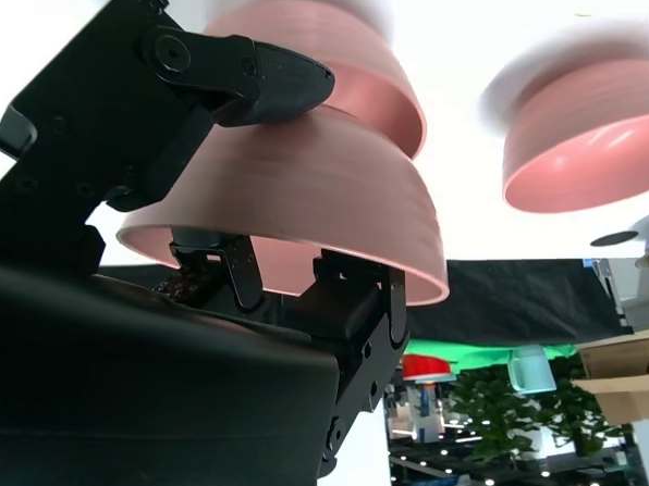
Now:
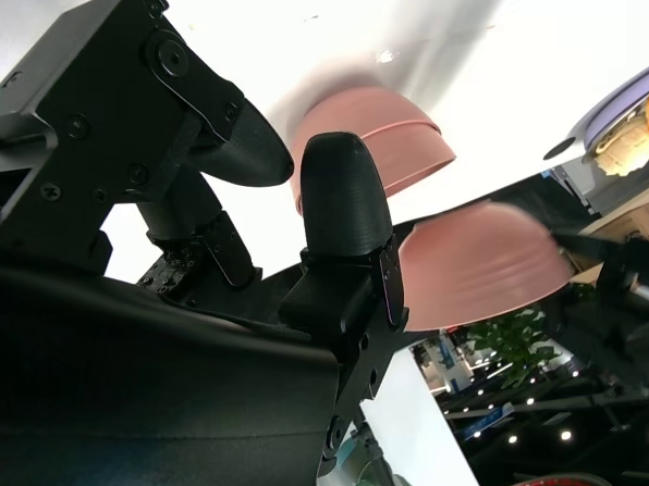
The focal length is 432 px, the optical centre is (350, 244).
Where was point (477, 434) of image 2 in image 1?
out of view
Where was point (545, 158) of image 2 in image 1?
[593, 243]
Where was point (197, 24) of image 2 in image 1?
out of view
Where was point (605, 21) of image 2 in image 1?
out of view
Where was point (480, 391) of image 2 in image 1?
[444, 452]
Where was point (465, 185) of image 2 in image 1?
[486, 240]
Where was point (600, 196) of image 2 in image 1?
[637, 309]
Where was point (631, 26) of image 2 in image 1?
out of view
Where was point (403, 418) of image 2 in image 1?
[349, 452]
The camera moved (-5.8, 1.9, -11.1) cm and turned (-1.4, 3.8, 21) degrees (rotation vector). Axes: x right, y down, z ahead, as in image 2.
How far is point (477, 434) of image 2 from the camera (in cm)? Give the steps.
Match in image 1: out of view, so can't triangulate
Depth ~ 500.7 cm
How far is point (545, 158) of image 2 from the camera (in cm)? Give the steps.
Match in image 1: (593, 243)
Lens distortion: small
Corrected for the turn = (593, 243) rotated by (1.4, -3.8, -21) degrees = (540, 154)
Disparity in x = 540 - 545 = -5 px, too small to triangulate
Depth ~ 74.0 cm
